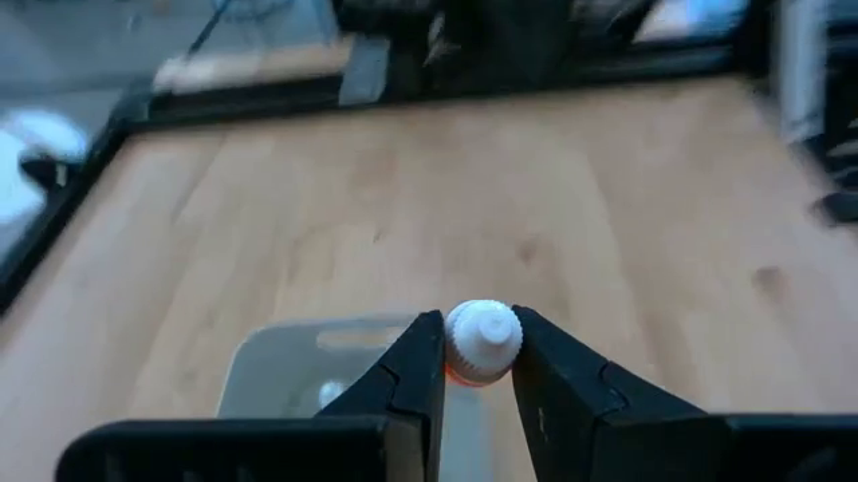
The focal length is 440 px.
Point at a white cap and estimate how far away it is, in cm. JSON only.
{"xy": [480, 323], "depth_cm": 8.4}
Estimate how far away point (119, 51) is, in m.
2.676
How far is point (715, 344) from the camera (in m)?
0.292
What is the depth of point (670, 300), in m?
0.317
